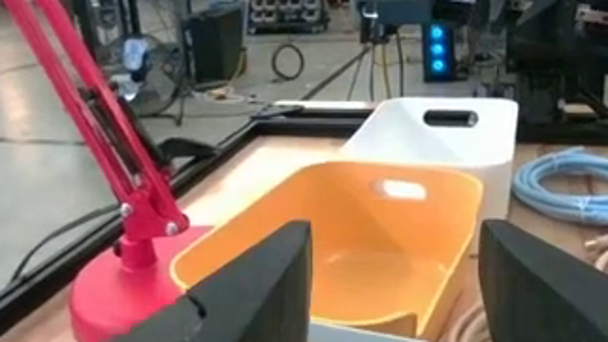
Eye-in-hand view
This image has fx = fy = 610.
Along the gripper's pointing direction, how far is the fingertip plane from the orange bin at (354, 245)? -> 292 millimetres
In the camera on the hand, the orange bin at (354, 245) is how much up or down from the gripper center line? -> Down by 169 millimetres
